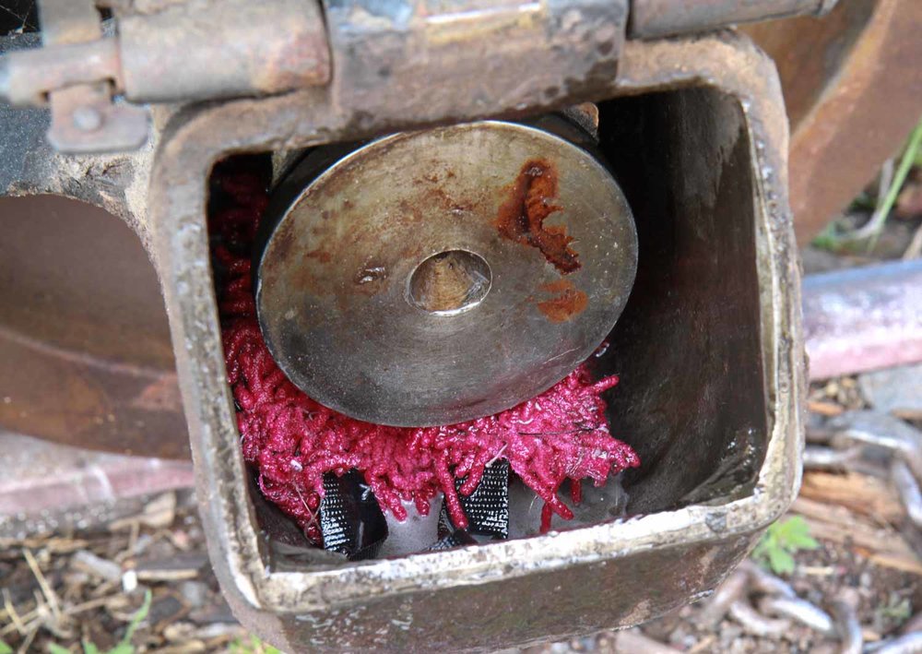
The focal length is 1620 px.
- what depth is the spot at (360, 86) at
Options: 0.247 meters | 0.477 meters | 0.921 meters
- 0.477 meters
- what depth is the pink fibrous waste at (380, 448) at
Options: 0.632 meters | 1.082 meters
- 0.632 meters
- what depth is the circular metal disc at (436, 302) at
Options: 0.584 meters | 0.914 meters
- 0.584 meters
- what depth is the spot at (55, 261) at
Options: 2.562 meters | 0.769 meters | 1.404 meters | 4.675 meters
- 0.769 meters
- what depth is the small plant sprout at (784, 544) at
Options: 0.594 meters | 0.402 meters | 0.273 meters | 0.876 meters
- 0.876 meters
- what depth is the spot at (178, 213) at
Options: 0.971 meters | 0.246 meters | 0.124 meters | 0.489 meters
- 0.489 meters
